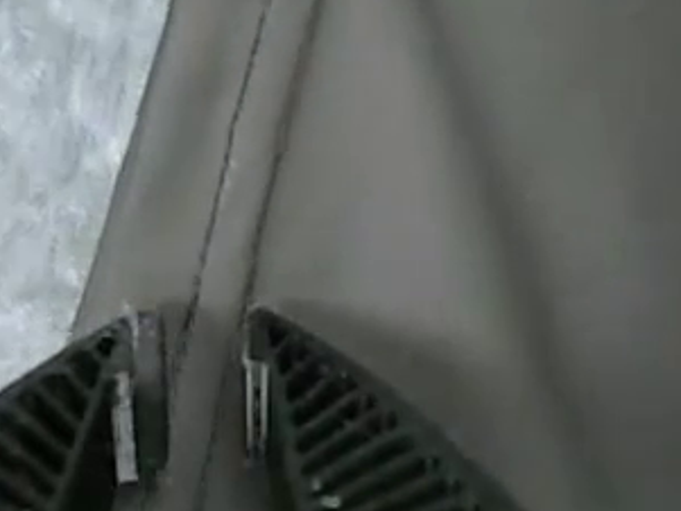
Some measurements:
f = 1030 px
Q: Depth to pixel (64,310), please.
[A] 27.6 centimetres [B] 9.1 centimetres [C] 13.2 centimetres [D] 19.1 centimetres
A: [C] 13.2 centimetres
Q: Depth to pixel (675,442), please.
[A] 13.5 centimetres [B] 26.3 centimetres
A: [A] 13.5 centimetres
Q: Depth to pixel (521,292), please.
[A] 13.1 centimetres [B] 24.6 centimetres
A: [A] 13.1 centimetres
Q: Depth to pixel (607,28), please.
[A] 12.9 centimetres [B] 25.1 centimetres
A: [A] 12.9 centimetres
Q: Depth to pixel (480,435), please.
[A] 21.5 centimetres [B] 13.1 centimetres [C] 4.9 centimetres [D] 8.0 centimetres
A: [B] 13.1 centimetres
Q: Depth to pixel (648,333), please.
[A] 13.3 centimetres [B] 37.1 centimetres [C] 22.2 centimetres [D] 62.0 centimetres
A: [A] 13.3 centimetres
